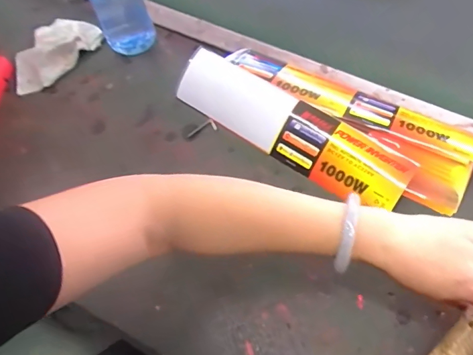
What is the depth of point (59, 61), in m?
0.596
